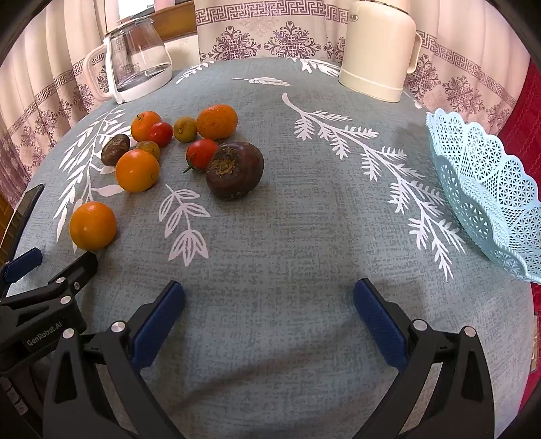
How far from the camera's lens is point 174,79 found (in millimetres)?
347

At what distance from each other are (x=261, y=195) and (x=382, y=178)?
0.347ft

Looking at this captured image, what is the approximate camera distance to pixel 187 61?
1.471 feet

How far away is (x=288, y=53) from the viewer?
41.9cm

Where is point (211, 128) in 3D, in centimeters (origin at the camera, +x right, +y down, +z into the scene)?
(-5.3, -8.7, 17.2)

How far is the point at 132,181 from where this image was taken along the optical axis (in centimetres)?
13.9

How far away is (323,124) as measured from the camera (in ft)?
0.659

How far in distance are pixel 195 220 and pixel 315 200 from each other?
8.5 centimetres

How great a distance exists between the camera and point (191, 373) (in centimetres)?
8.1

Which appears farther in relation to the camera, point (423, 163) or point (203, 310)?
point (423, 163)

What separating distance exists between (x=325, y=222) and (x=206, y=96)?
257 millimetres

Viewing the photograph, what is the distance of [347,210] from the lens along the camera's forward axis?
13.8 centimetres

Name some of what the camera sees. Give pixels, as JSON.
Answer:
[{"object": "cream thermos jug", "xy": [377, 50]}, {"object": "light blue lattice basket", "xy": [487, 188]}]

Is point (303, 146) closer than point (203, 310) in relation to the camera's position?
No

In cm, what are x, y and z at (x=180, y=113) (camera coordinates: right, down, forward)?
(-11.7, -14.5, 23.1)

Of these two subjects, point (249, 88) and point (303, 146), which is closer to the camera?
point (303, 146)

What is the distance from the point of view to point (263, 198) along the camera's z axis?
0.145 meters

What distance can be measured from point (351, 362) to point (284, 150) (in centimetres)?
16.6
